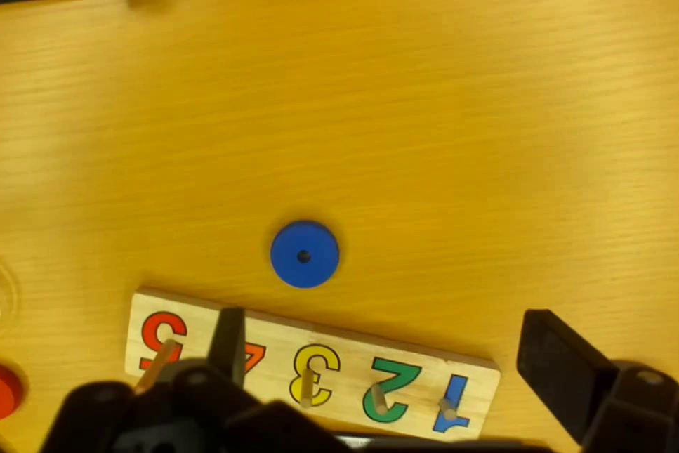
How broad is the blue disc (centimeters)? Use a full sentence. Width-wise, the blue disc comes in at 4 cm.
